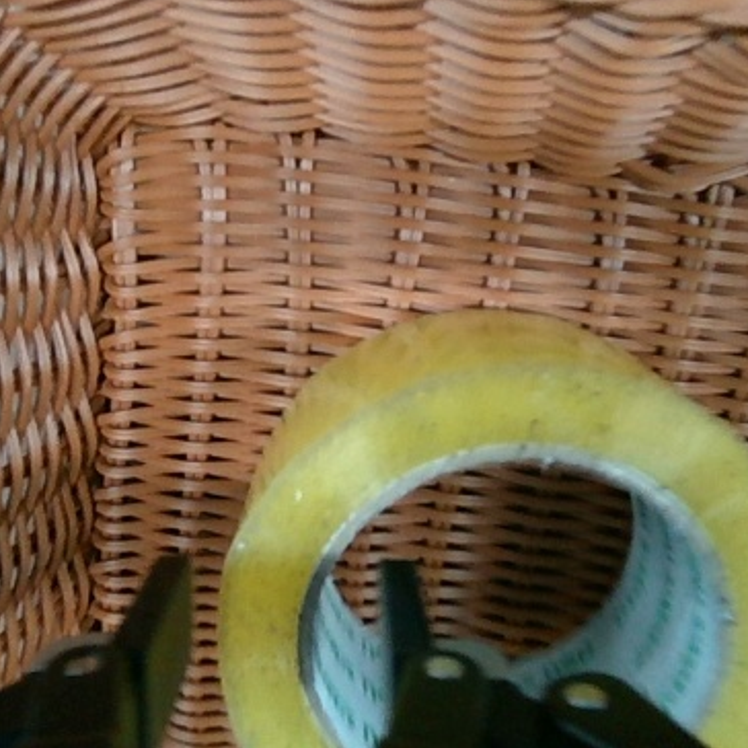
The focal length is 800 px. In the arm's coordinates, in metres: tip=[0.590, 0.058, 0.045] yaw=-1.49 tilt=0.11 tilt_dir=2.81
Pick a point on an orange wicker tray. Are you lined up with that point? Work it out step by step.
Orange wicker tray: at (151, 126)
Going straight down, the gripper lands at: (283, 632)
Offset right in the image ≈ -0.030 m
Offset up in the image ≈ 0.105 m
Image right, in the arm's axes = (cos(yaw), sin(yaw)) = (cos(-1.49), sin(-1.49)) = (0.081, -0.997)
Image up, in the arm's axes = (-sin(yaw), cos(yaw)) = (0.997, 0.081)
Move = offset right * image right + offset up * image up = -0.030 * (0.081, -0.997) + 0.105 * (0.997, 0.081) = (0.102, 0.038) m
Goal = tip + move = (0.590, 0.058) + (0.102, 0.038) = (0.692, 0.096) m
Length of the move = sqrt(0.102^2 + 0.038^2) = 0.109 m
Lined up (within 0.02 m)? 0.109 >= 0.02, so no
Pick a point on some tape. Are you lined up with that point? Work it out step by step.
Tape: at (707, 621)
Going straight down, the gripper lands at: (283, 632)
Offset right in the image ≈ 0.085 m
Offset up in the image ≈ 0.005 m
Image right, in the arm's axes = (cos(yaw), sin(yaw)) = (cos(-1.49), sin(-1.49)) = (0.081, -0.997)
Image up, in the arm's axes = (-sin(yaw), cos(yaw)) = (0.997, 0.081)
Move = offset right * image right + offset up * image up = 0.085 * (0.081, -0.997) + 0.005 * (0.997, 0.081) = (0.012, -0.084) m
Goal = tip + move = (0.590, 0.058) + (0.012, -0.084) = (0.602, -0.026) m
Length of the move = sqrt(0.012^2 + (-0.084)^2) = 0.085 m
Lined up (within 0.02 m)? 0.085 >= 0.02, so no
